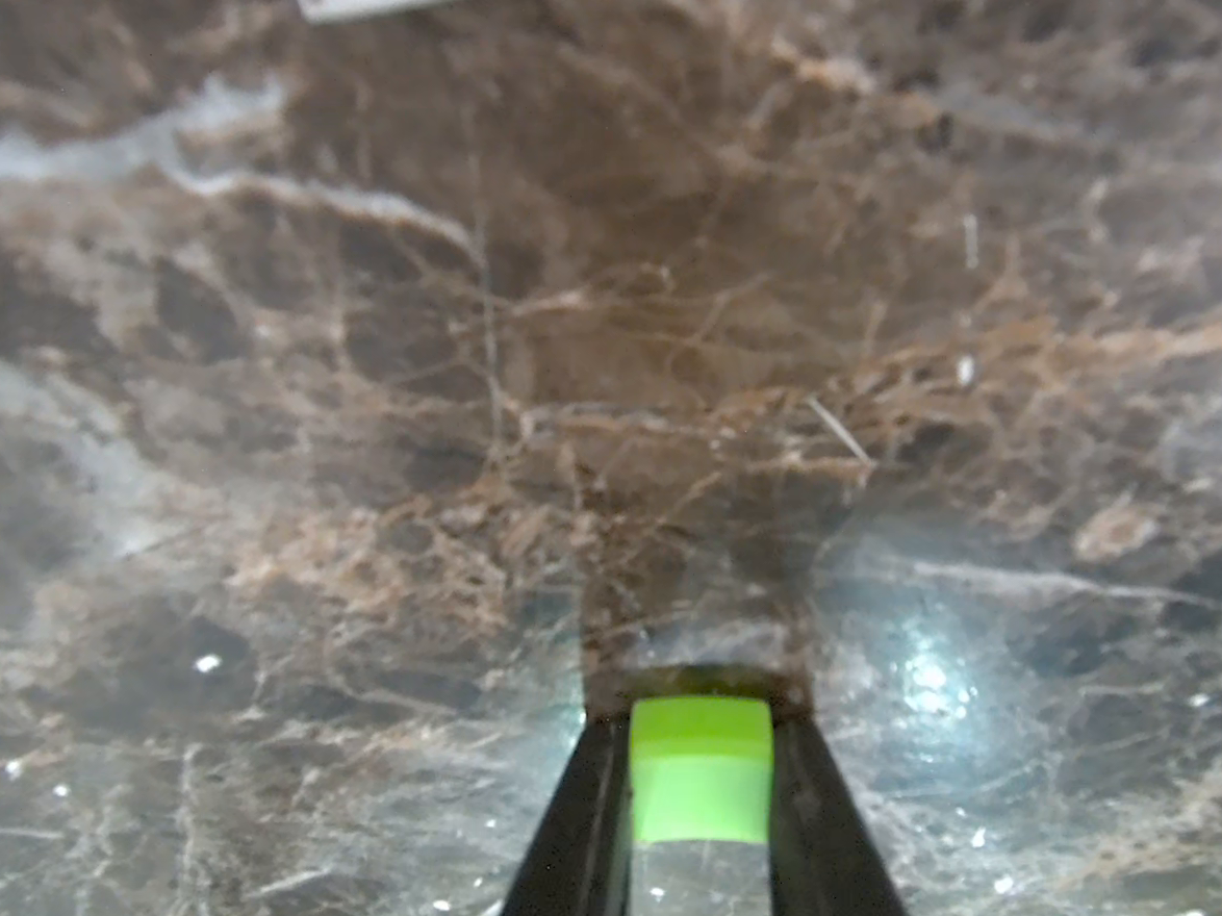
the green cap est. width: 17 mm
the green cap z distance from camera: 87 mm
